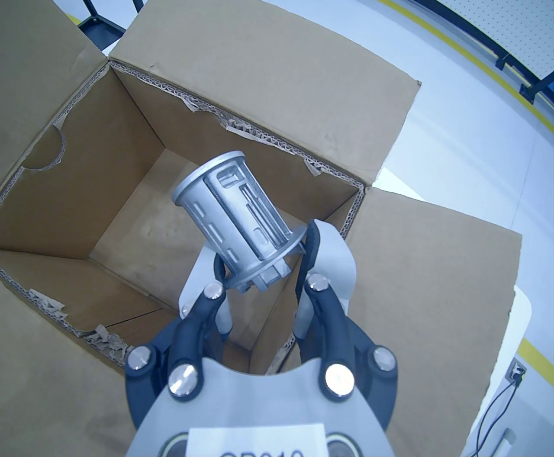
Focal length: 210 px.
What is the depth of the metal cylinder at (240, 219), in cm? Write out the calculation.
Real size ~ 6.3 cm
Opposite edges: (203, 164), (279, 278)
Size in pixels = sqrt((279 - 203)**2 + (278 - 164)**2) = 137 px
Distance from the camera = focal length * real size / size in pixels = 210 * 6.3 / 137 = 9.7 cm
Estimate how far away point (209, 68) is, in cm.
20.5
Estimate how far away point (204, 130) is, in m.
0.24
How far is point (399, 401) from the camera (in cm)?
13.0
